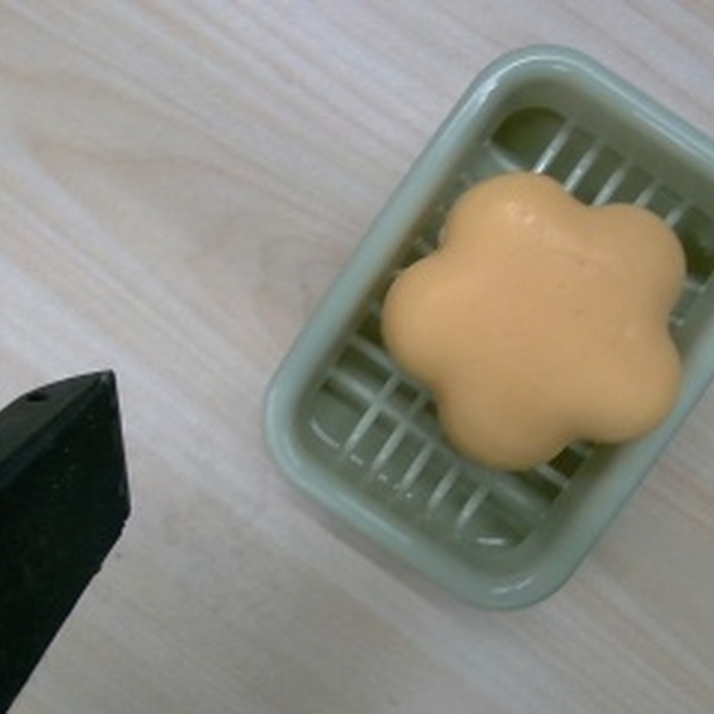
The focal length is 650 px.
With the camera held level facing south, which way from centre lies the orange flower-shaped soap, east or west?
west
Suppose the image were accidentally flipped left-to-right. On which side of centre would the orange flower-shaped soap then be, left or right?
left
